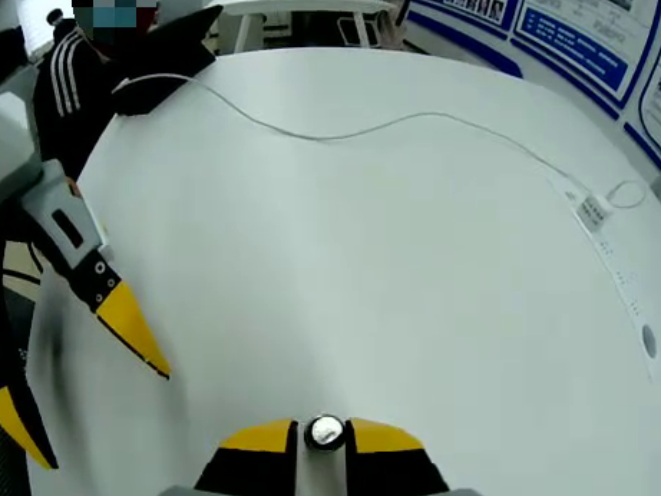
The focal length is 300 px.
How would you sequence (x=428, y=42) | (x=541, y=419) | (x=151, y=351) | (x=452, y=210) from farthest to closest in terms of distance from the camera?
(x=428, y=42)
(x=452, y=210)
(x=541, y=419)
(x=151, y=351)

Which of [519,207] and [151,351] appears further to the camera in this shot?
[519,207]

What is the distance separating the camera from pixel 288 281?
19.7cm

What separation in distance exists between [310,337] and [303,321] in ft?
0.04

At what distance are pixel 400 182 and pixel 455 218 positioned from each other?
2.32 inches

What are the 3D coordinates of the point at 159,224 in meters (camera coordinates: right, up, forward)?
(-0.139, 0.022, 0.220)

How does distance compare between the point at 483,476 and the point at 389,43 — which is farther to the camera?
the point at 389,43

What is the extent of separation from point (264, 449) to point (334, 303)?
0.12 meters

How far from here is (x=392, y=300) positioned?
194mm

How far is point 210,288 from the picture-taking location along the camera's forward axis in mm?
188

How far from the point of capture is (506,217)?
25.7 cm

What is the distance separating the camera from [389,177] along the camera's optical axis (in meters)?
0.27

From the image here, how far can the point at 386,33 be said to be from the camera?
196.2cm

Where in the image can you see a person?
(109,53)

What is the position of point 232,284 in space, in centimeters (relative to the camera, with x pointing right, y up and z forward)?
(-6.5, -2.4, 19.2)

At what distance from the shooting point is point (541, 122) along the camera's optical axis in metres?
0.45

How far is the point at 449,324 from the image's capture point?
18.6 cm

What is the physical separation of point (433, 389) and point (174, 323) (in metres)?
0.17
